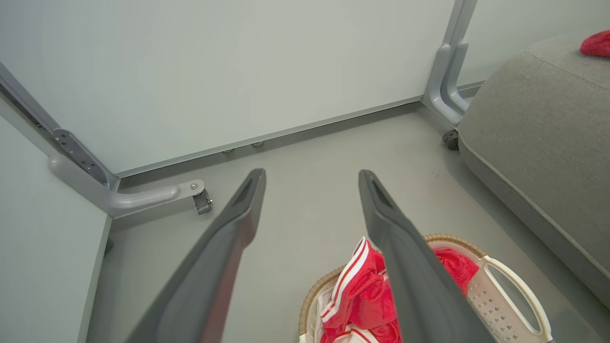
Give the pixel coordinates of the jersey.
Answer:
(362, 295)

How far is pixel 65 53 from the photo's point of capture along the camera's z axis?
1.280 feet

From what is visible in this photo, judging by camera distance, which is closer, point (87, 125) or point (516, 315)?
point (516, 315)

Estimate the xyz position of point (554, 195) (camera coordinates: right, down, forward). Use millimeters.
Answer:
(438, 57, 386)

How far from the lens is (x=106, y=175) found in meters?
0.569

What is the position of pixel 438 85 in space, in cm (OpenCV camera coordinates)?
(41.5, -24.3, 71.4)

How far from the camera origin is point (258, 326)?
0.426 metres

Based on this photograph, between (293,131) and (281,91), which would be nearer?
(281,91)

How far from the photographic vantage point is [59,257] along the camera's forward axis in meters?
0.361

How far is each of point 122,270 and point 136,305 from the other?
0.095 metres

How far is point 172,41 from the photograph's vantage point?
17.20 inches

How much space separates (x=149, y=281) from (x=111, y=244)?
15.6cm

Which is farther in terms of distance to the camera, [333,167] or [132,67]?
[333,167]

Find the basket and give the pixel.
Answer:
(519, 290)

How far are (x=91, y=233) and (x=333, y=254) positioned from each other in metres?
0.497

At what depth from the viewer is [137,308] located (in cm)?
45.7

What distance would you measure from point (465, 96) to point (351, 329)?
80.9 cm

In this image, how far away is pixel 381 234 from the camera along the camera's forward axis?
0.082m

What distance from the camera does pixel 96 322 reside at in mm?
442
